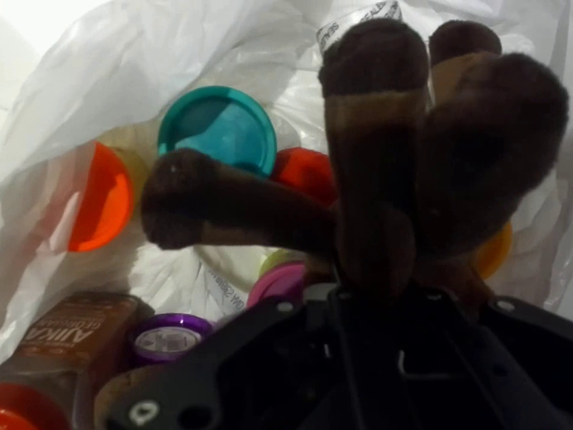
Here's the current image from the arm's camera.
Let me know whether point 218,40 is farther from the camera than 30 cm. no
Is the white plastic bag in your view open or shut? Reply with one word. Open
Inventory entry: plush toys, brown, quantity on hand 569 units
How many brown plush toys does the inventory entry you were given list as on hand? The entry lists 569 units on hand.
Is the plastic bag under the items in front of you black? No, it's white.
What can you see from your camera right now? A dark gripper is at a brown plush toy with stubby limbs, above a white plastic bag holding colourful round-lidded tubs and a jar labelled AJIKA.
